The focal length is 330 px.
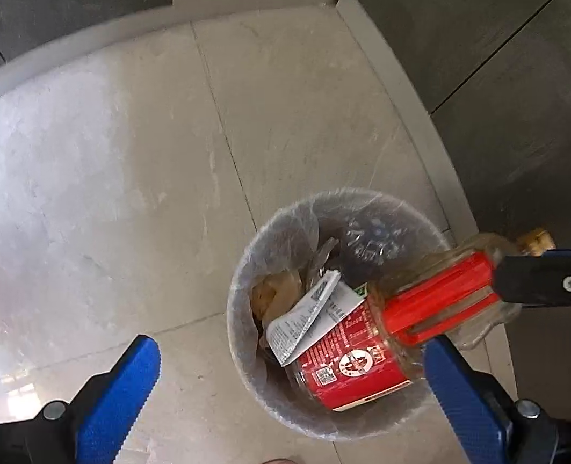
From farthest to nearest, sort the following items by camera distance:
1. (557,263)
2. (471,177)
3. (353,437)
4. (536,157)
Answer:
(471,177)
(536,157)
(353,437)
(557,263)

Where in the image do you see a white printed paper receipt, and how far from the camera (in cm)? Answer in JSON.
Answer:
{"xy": [306, 320], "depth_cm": 25.9}

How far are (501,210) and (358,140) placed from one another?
24.4cm

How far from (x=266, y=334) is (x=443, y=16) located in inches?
19.28

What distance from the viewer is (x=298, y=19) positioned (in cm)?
53.2

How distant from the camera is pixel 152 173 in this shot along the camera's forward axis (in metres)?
0.430

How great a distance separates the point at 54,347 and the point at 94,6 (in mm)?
535

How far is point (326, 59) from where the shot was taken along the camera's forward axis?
517mm

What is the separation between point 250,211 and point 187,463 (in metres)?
0.360

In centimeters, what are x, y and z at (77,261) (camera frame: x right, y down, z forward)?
(-28.4, 3.5, 38.8)

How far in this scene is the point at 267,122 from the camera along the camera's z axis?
0.473 meters

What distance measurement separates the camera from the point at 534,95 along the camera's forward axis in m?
0.293

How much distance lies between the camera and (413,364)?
240mm

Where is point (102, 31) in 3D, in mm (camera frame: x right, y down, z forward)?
(-319, -358, 439)

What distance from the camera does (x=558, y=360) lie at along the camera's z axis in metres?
0.343

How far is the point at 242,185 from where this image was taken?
0.447 metres

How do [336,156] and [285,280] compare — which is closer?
[285,280]

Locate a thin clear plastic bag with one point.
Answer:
(290, 411)

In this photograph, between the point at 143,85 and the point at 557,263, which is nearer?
the point at 557,263
